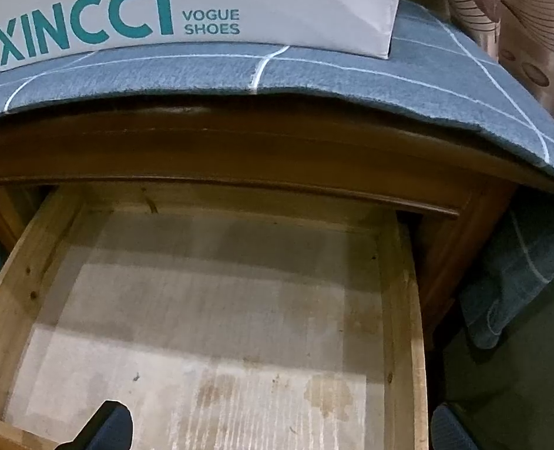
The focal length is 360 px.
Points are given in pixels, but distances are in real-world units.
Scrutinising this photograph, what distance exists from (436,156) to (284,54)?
86 mm

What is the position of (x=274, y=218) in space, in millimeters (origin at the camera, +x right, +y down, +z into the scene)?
(-3, -7, 401)

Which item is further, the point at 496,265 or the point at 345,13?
the point at 496,265

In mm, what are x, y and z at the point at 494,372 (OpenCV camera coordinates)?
(213, 133, 283)

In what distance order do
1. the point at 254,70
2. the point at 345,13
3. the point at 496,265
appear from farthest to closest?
the point at 496,265, the point at 345,13, the point at 254,70

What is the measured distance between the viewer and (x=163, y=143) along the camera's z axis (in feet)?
0.685

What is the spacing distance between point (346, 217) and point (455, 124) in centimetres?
26.5

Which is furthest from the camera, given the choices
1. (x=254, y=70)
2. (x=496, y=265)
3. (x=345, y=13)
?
(x=496, y=265)

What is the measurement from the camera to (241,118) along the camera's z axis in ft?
0.524

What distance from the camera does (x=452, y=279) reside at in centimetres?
26.4

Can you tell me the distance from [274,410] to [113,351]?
15.3 cm

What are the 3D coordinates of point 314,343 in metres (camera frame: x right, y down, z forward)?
(0.032, 0.101, 0.298)

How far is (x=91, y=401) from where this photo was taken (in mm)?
250

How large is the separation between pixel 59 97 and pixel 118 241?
260 millimetres

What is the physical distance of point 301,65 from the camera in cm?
14.1

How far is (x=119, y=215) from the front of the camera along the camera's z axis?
0.399 m

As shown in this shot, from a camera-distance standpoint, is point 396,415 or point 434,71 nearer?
point 434,71

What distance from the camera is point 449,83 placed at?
160 millimetres

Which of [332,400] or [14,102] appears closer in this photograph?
[14,102]

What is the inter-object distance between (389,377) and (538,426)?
0.139 metres

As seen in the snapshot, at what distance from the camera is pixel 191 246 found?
0.370 meters

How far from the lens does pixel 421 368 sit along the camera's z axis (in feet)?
0.706

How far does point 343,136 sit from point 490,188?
0.106 meters
